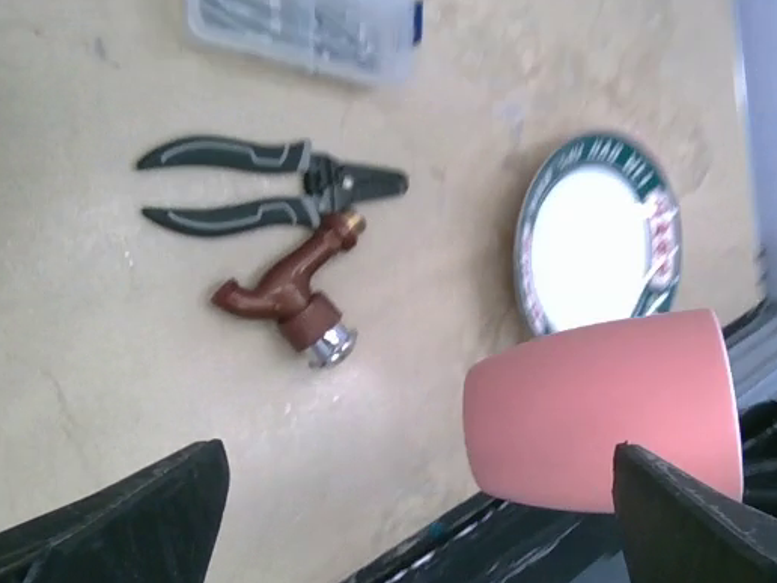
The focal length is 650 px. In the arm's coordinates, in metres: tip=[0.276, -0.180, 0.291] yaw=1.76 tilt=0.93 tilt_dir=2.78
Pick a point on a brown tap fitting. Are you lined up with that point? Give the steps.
Brown tap fitting: pixel (283, 300)
Going straight down, the gripper lands at: (151, 350)
Offset right in the image ≈ 0.072 m
Offset up in the image ≈ 0.030 m
Image right, in the arm's axes = (cos(yaw), sin(yaw)) = (cos(1.76), sin(1.76)) = (-0.188, 0.982)
Image up, in the arm's axes = (-sin(yaw), cos(yaw)) = (-0.982, -0.188)
Move = offset right · image right + offset up · image up = 0.072 · (-0.188, 0.982) + 0.030 · (-0.982, -0.188) = (-0.043, 0.065) m
Goal = tip + move = (0.276, -0.180) + (-0.043, 0.065) = (0.233, -0.115) m
Length of the move = √((-0.043)² + 0.065²) = 0.078 m
Lined up (within 0.02 m)? 0.078 ≥ 0.02, so no
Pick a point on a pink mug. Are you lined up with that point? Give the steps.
Pink mug: pixel (625, 380)
Going straight down, the gripper lands at: (151, 350)
Offset right in the image ≈ 0.115 m
Offset up in the image ≈ 0.004 m
Image right, in the arm's axes = (cos(yaw), sin(yaw)) = (cos(1.76), sin(1.76)) = (-0.188, 0.982)
Image up, in the arm's axes = (-sin(yaw), cos(yaw)) = (-0.982, -0.188)
Move = offset right · image right + offset up · image up = 0.115 · (-0.188, 0.982) + 0.004 · (-0.982, -0.188) = (-0.026, 0.112) m
Goal = tip + move = (0.276, -0.180) + (-0.026, 0.112) = (0.250, -0.068) m
Length of the move = √((-0.026)² + 0.112²) = 0.115 m
Lined up (within 0.02 m)? 0.115 ≥ 0.02, so no
